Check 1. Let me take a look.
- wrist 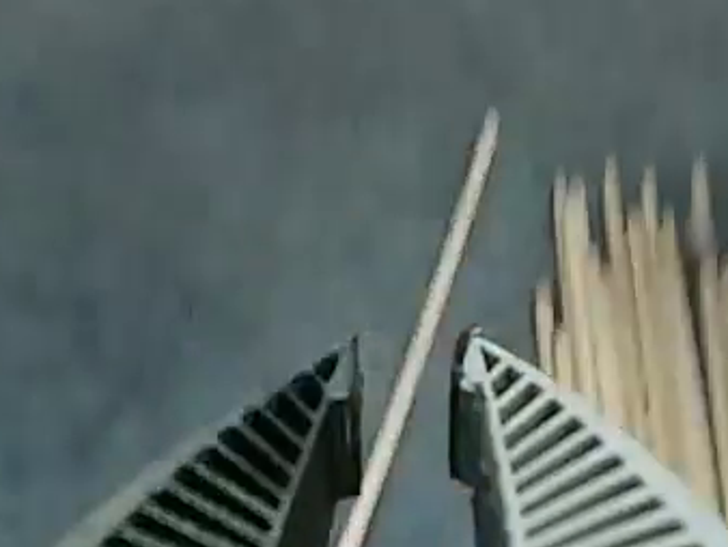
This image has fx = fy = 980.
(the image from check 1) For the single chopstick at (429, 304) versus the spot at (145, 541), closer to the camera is the spot at (145, 541).
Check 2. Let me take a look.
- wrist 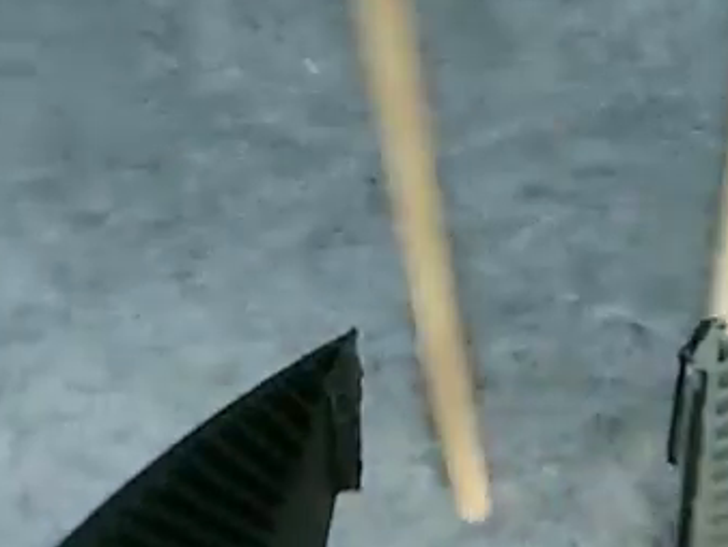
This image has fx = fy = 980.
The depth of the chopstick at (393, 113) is 0.142 metres.
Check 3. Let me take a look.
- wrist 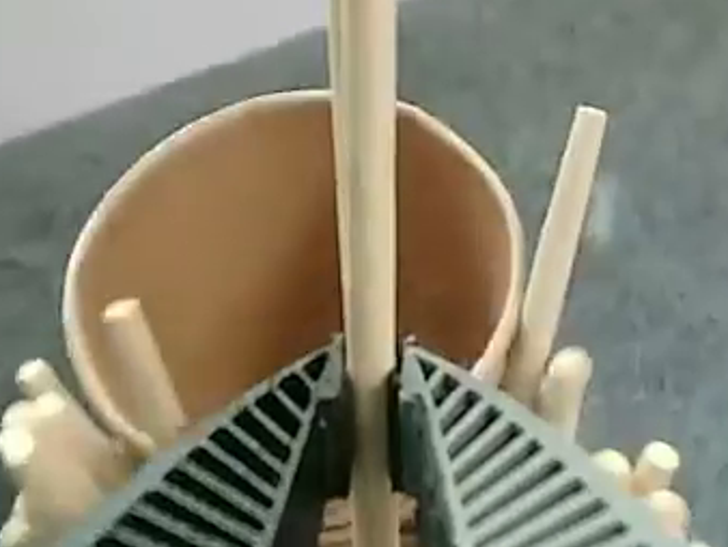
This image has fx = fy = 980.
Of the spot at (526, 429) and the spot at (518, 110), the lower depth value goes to the spot at (526, 429).
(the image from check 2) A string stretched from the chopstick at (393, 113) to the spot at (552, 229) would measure 0.032 metres.
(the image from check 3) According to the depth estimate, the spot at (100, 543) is 0.096 metres from the camera.
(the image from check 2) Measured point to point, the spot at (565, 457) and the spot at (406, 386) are 0.032 metres apart.
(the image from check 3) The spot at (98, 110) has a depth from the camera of 0.491 metres.
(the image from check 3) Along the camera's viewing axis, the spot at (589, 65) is 0.463 metres out.
